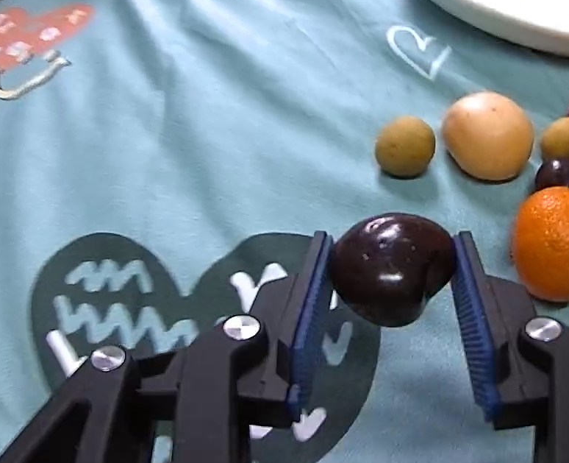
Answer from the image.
Input: Distance from pixel (240,93) to pixel (305,324)? Measure in inches.
Output: approx. 7.3 inches
Input: Is pixel (305,324) more in the foreground than pixel (102,47)? Write 1 for yes and 0 for no.
Output: 1
Input: Find the depth of pixel (373,90). Measure in inches.
Output: approx. 9.5 inches
Input: Distance of pixel (348,60) from the lens? Measure in inches.
Output: approx. 10.2 inches
Input: Distance of pixel (205,202) from the lens? Measure in inches.
Output: approx. 8.3 inches
Input: Estimate the camera's range to pixel (240,93). Measure in inches.
Output: approx. 9.8 inches
Input: At what distance from the camera does pixel (454,390) appear? Measure in inches.
Output: approx. 5.9 inches
